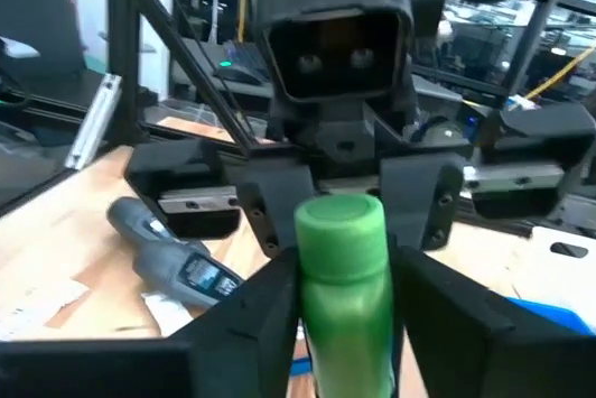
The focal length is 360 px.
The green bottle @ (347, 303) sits 1in from the gripper's fingertips.
